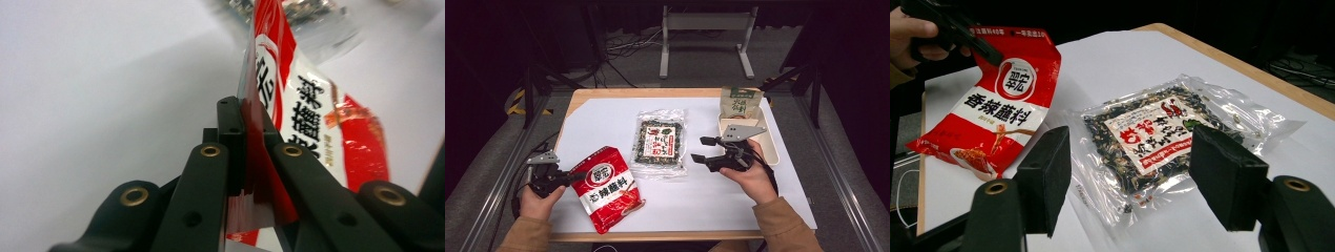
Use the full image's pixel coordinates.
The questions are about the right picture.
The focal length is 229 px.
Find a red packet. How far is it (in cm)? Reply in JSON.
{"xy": [995, 114], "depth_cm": 31.1}
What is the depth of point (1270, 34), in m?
1.340
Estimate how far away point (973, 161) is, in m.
0.264
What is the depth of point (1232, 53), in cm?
147.5
